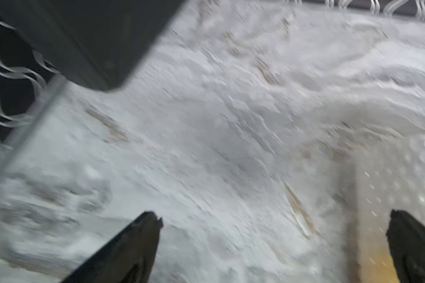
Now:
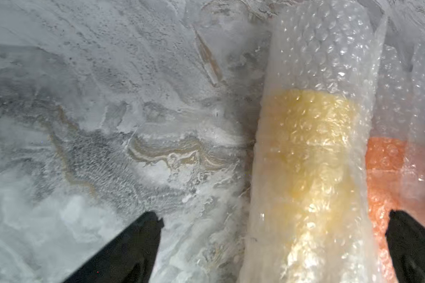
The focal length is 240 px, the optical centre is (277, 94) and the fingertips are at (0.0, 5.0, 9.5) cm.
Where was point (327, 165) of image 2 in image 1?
out of view
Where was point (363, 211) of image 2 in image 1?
out of view
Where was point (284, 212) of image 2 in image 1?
out of view
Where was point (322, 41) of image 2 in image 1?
[410, 190]
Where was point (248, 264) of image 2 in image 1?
out of view
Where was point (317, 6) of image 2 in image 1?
[395, 148]
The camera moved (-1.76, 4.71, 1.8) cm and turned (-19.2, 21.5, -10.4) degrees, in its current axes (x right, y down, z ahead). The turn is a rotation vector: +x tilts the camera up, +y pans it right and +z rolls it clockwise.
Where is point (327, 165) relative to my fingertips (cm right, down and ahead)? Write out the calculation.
Match in image 1: out of view, so can't triangulate
Depth ~ 16.3 cm
Right of the camera ~ 3.4 cm
Down from the camera ~ 4.5 cm
From the fingertips = (right, down, depth) - fingertips = (3.4, 4.5, 16.3) - (0.0, 5.0, 9.5) = (3.4, -0.5, 6.8) cm
Between the fingers? no
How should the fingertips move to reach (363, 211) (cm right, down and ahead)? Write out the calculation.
Match in image 1: out of view, so can't triangulate
Depth ~ 16.9 cm
Right of the camera ~ 6.1 cm
Down from the camera ~ 7.7 cm
From the fingertips = (right, down, depth) - fingertips = (6.1, 7.7, 16.9) - (0.0, 5.0, 9.5) = (6.1, 2.7, 7.4) cm
Between the fingers? no
